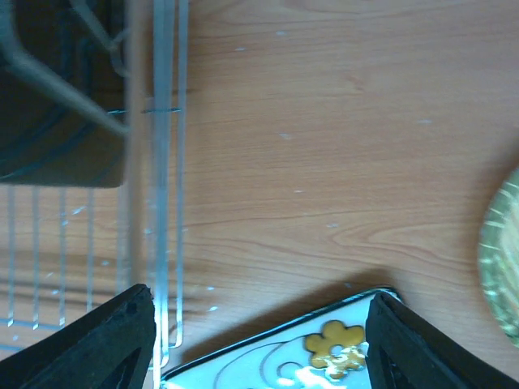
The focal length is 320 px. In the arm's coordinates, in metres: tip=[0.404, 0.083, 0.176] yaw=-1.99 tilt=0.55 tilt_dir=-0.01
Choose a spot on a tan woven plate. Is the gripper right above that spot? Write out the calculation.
Tan woven plate: at (498, 253)
Spot straight below the gripper: (313, 236)
Error right in the picture ~ 0.124 m
Error up in the picture ~ -0.007 m
Picture right, in the arm's axes = (cos(yaw), sin(yaw)) = (cos(-1.99), sin(-1.99)) = (-0.407, -0.913)
Picture up, in the arm's axes = (-sin(yaw), cos(yaw)) = (0.913, -0.407)
Move = error right * picture right + error up * picture up = 0.124 * (-0.407, -0.913) + (-0.007) * (0.913, -0.407) = (-0.057, -0.110) m
Goal = tip + move = (0.404, 0.083) + (-0.057, -0.110) = (0.347, -0.027) m
Length of the move = sqrt((-0.057)**2 + (-0.110)**2) = 0.124 m
Lined up (within 0.02 m)? 0.124 >= 0.02, so no
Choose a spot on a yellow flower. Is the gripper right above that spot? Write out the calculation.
Yellow flower: at (349, 338)
Spot straight below the gripper: (313, 236)
Error right in the picture ~ 0.027 m
Error up in the picture ~ -0.076 m
Picture right, in the arm's axes = (cos(yaw), sin(yaw)) = (cos(-1.99), sin(-1.99)) = (-0.407, -0.913)
Picture up, in the arm's axes = (-sin(yaw), cos(yaw)) = (0.913, -0.407)
Move = error right * picture right + error up * picture up = 0.027 * (-0.407, -0.913) + (-0.076) * (0.913, -0.407) = (-0.080, 0.006) m
Goal = tip + move = (0.404, 0.083) + (-0.080, 0.006) = (0.324, 0.089) m
Length of the move = sqrt((-0.080)**2 + 0.006**2) = 0.080 m
Lined up (within 0.02 m)? 0.080 >= 0.02, so no
